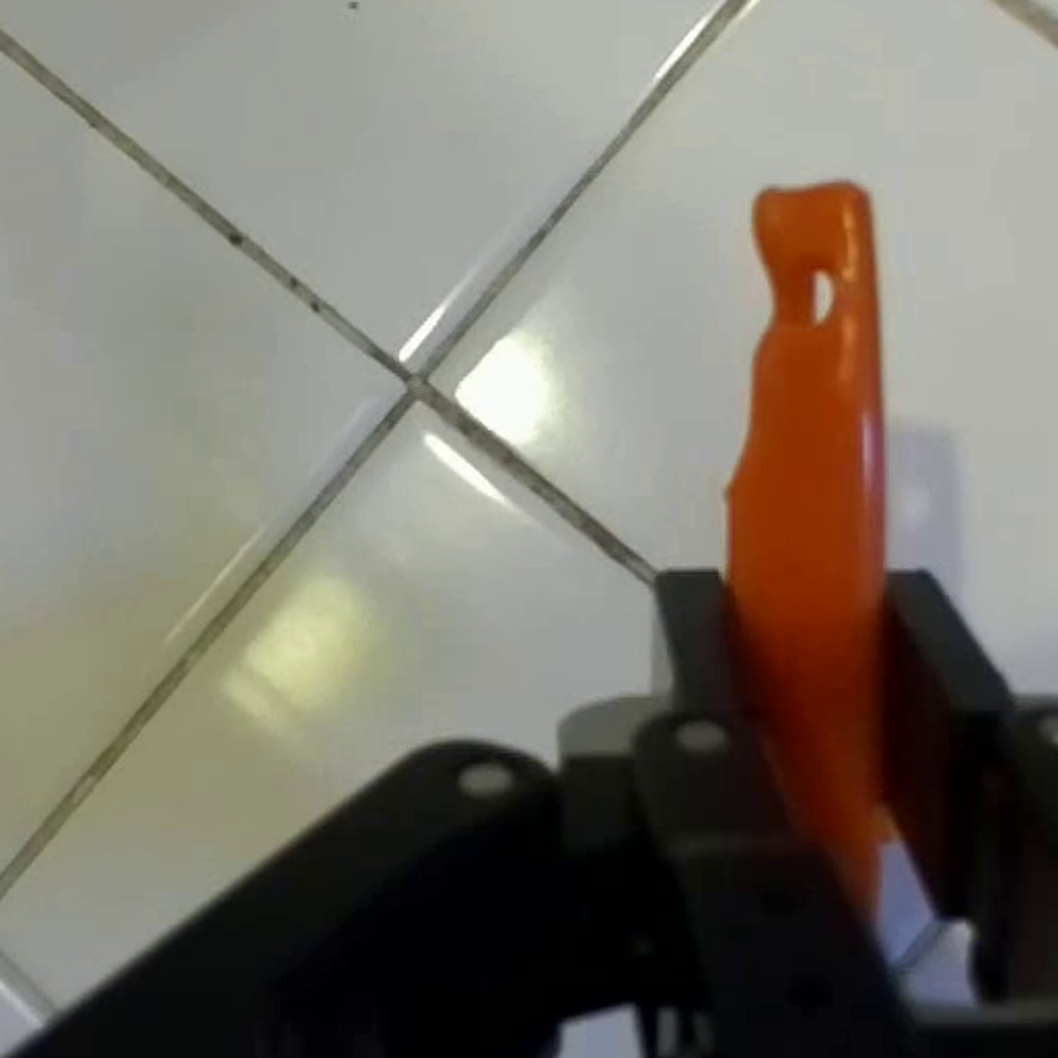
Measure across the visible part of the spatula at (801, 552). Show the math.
Physical size ~ 1.6 cm
Opposite edges: (726, 555), (883, 550)
Apparent size = sqrt((883 - 726)**2 + (555 - 550)**2) = 157 px
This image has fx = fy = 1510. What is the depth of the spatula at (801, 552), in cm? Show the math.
Depth = focal length * physical size / apparent size = 1510 * 1.6 / 157 = 15.4 cm
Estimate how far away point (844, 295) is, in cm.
15.7
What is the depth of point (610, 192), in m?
0.240
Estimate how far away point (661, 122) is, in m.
0.240
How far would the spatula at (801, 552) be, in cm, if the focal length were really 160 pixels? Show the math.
Depth = focal length * physical size / apparent size = 160 * 1.6 / 157 = 1.6 cm
